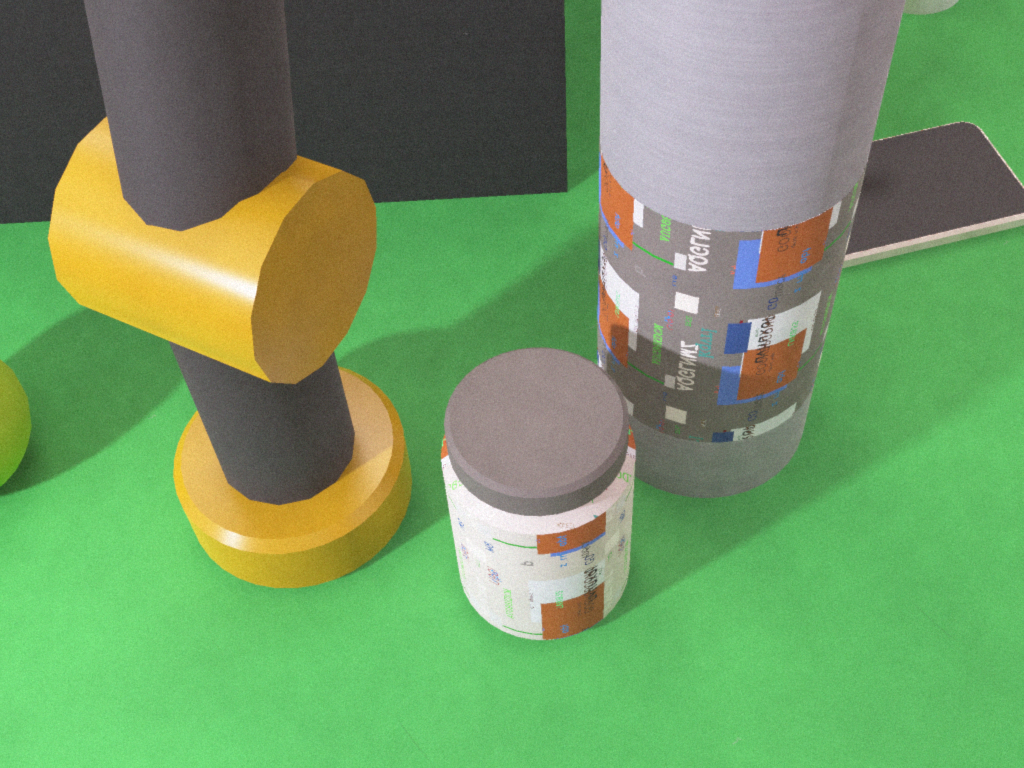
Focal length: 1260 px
Input: If you stretched a string from the jar near column 540, row 491 straight to pixel column 733, row 496, how long would it be? Use a full sentence.
Output: The actual distance between the jar near column 540, row 491 and pixel column 733, row 496 is close to 142 mm.
Input: If you stretched a string from pixel column 390, row 198 straight to pixel column 787, row 742, how long would it be? Use a full sentence.
Output: The actual distance between pixel column 390, row 198 and pixel column 787, row 742 is close to 321 mm.
Input: If you stretched a string from pixel column 302, row 146 straight to pixel column 307, row 336, how long would it be? Use a full sentence.
Output: The actual distance between pixel column 302, row 146 and pixel column 307, row 336 is close to 221 mm.
Input: If you stretched a string from pixel column 144, row 155 straight to pixel column 958, row 326, how long would it be? Use a full sentence.
Output: The actual distance between pixel column 144, row 155 and pixel column 958, row 326 is close to 368 mm.
Input: For my depth test, please say which of pixel column 787, row 742 and pixel column 144, row 155 is the farther object. Use a full sentence.
Output: Out of pixel column 787, row 742 and pixel column 144, row 155, the one further from the camera is pixel column 787, row 742.
